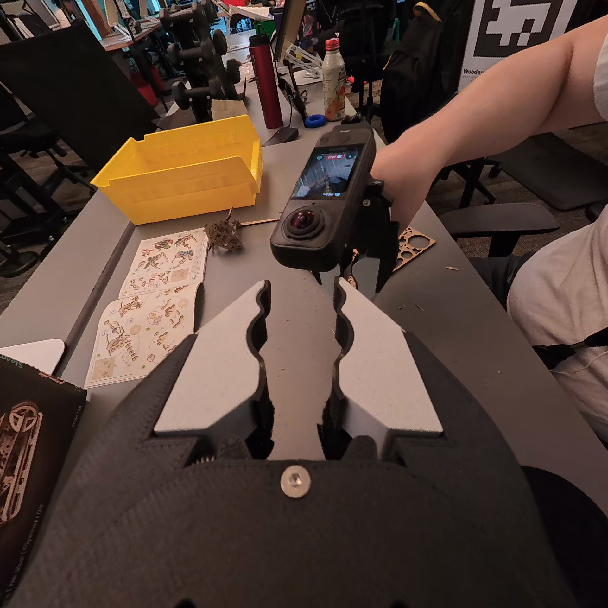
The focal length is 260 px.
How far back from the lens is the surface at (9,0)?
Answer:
Approximately 168.3 centimeters.
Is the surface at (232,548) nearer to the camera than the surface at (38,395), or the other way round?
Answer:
It's the surface at (232,548).
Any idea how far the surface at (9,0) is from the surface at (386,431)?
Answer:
roughly 325.7 centimeters
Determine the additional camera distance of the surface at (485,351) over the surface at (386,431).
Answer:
Roughly 21.9 centimeters.
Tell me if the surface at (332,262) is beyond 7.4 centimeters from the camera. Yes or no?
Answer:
Yes.
